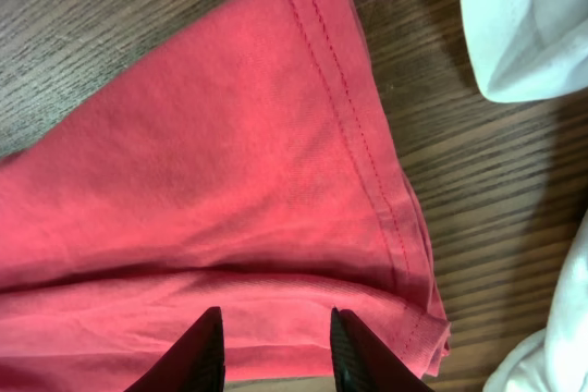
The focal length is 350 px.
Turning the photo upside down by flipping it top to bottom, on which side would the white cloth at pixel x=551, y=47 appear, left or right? right
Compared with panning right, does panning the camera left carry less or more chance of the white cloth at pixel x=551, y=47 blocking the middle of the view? less
